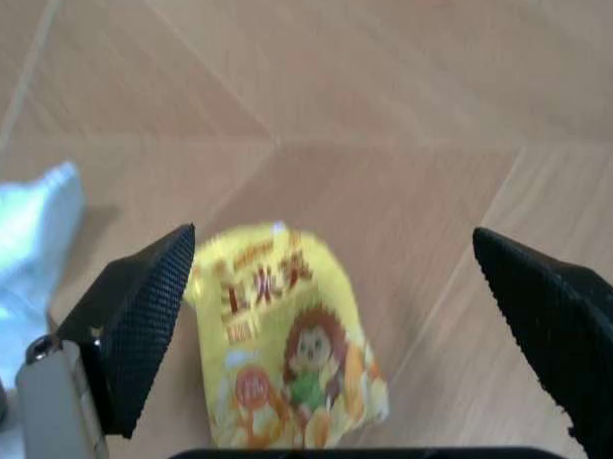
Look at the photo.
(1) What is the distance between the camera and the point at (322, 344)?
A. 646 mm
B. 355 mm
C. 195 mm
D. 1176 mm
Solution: C
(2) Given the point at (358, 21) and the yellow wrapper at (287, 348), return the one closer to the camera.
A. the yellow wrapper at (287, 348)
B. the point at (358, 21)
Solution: A
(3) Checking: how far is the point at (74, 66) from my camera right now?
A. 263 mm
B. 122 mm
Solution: A
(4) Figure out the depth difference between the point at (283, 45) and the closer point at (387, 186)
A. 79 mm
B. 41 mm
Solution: B
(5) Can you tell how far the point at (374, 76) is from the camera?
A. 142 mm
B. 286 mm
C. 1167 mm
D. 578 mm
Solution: B
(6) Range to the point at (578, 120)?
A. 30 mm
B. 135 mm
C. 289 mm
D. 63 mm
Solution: C
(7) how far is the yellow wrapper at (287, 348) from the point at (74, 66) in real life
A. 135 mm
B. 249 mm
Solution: B
